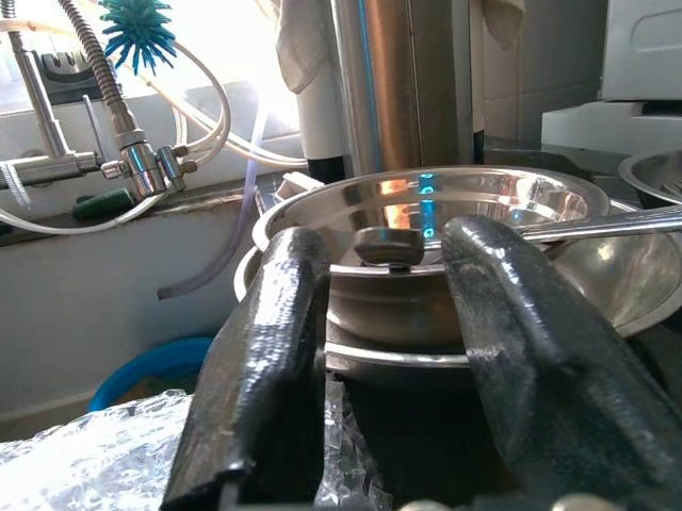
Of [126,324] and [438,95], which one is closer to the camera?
[438,95]

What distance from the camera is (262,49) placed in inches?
20.47

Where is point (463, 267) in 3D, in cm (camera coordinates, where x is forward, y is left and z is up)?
(8.4, -2.5, -0.4)

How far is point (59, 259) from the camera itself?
19.40 inches

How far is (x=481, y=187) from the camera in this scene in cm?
22.0

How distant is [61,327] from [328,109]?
1.342 feet

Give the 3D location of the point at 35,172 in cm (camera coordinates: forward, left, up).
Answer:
(47.6, 33.5, 8.3)

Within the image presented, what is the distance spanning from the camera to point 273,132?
54.5 centimetres

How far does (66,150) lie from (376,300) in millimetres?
474

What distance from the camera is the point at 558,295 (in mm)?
63

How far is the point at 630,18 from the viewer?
45.1 centimetres

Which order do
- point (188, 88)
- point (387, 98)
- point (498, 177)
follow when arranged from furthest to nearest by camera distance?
point (188, 88) → point (387, 98) → point (498, 177)

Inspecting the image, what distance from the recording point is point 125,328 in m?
0.53

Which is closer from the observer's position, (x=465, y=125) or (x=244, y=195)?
(x=465, y=125)

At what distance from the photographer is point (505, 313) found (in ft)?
0.22

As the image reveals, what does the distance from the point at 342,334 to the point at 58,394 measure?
1.732ft

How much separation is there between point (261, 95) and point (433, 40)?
10.27 inches

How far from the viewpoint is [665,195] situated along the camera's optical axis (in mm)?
203

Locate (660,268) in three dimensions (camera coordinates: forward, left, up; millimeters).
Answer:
(154, -117, -8)

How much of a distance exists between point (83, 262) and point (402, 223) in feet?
1.40

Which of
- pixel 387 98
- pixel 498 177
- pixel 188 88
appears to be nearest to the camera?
pixel 498 177

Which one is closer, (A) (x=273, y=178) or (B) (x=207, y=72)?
(B) (x=207, y=72)
